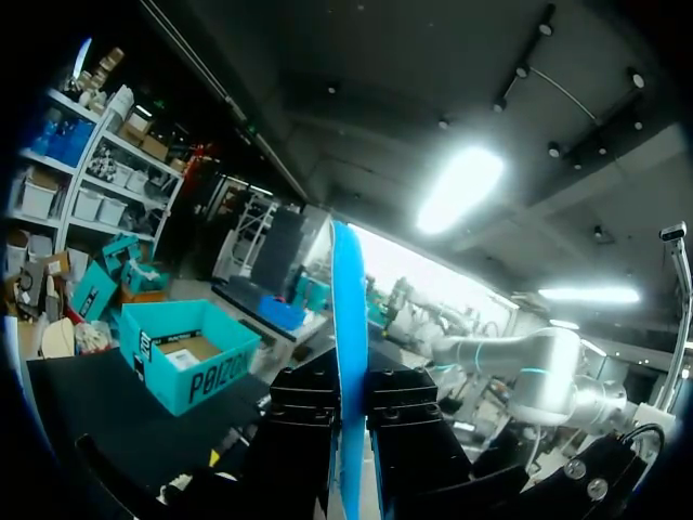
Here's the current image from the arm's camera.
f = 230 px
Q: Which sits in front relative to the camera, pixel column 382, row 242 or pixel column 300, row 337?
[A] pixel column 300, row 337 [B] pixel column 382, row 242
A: [A] pixel column 300, row 337
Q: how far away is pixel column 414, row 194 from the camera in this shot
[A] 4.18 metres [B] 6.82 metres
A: [A] 4.18 metres
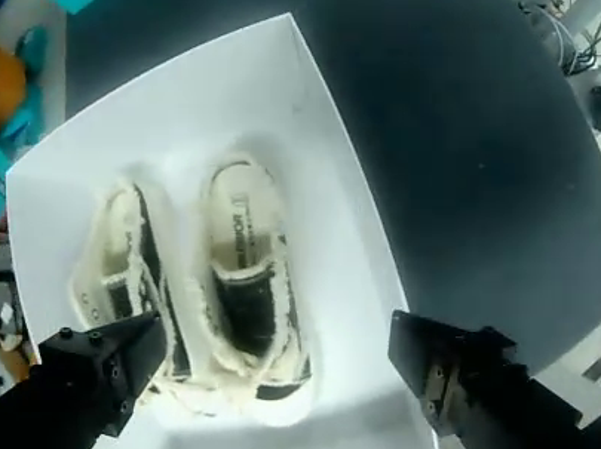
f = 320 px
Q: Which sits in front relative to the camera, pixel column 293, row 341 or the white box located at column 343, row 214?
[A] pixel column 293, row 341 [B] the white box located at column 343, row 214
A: [A] pixel column 293, row 341
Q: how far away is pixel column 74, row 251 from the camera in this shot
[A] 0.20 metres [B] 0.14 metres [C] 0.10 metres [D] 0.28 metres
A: [D] 0.28 metres
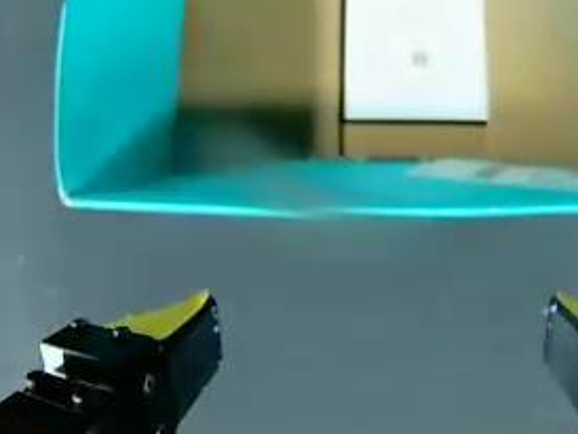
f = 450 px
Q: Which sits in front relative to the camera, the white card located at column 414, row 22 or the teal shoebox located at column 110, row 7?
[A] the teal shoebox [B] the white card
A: [A] the teal shoebox
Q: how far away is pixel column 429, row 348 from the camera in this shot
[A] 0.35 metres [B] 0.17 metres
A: [A] 0.35 metres
